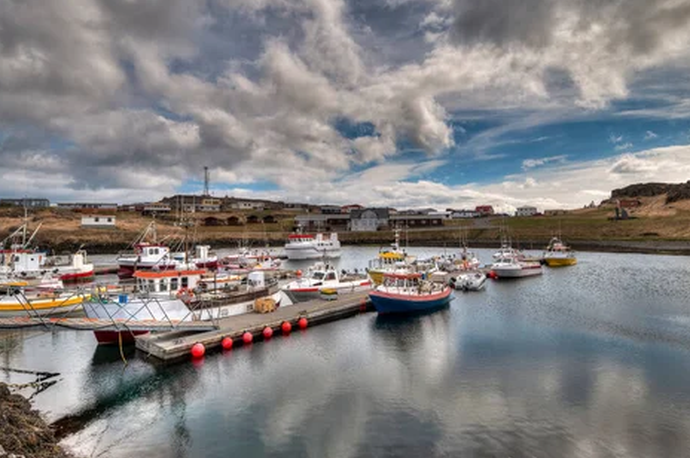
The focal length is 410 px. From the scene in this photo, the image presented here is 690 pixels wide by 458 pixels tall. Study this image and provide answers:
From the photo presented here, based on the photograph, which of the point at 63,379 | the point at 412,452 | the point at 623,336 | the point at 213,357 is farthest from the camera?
the point at 623,336

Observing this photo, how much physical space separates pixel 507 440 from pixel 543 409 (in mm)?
3539

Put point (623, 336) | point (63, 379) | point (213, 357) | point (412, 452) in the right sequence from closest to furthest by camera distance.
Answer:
point (412, 452) → point (63, 379) → point (213, 357) → point (623, 336)

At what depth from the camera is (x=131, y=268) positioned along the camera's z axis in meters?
52.6

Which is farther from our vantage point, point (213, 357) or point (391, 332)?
point (391, 332)

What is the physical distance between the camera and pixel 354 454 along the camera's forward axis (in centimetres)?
1377

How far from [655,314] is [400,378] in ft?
87.2

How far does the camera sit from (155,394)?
18.2m

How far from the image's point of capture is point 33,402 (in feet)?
55.5

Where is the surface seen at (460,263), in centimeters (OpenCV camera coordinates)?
(1663, 511, 6154)

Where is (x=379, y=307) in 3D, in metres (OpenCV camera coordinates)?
(2.70, 6.30, 33.68)

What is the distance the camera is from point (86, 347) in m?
24.4

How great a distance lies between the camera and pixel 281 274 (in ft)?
164

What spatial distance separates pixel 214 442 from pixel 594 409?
14.9 metres

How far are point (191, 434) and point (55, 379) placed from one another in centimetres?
929

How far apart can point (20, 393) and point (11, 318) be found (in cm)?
925

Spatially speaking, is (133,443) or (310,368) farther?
(310,368)

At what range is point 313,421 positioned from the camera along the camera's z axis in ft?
52.7

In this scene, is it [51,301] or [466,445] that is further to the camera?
[51,301]

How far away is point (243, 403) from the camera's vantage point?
17588mm

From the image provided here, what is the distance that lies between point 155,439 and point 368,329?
59.3 feet

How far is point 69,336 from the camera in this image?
2653 cm

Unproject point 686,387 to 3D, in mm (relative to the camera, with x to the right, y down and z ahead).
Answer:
(15453, 7193, 20185)
